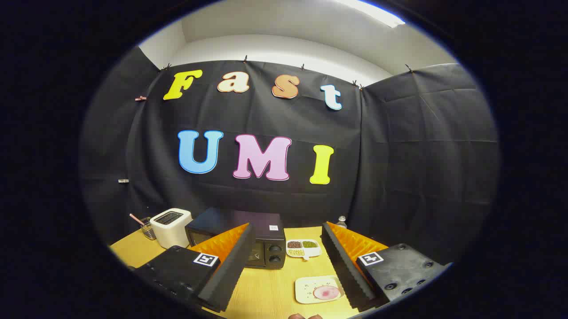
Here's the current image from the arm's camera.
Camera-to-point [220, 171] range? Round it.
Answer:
approx. 83 cm
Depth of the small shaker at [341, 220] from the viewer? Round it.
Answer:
approx. 57 cm
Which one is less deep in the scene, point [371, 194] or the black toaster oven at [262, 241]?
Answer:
the black toaster oven at [262, 241]
